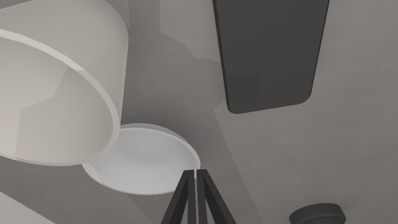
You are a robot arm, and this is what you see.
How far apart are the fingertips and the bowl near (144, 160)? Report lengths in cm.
Around 18.5 cm, I'd say.

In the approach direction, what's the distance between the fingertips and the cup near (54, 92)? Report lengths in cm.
Around 7.3 cm to go.

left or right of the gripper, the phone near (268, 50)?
Right for the phone near (268, 50).

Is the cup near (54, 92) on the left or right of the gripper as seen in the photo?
Left!

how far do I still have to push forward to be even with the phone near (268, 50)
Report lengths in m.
The phone near (268, 50) is 0.098 m ahead.

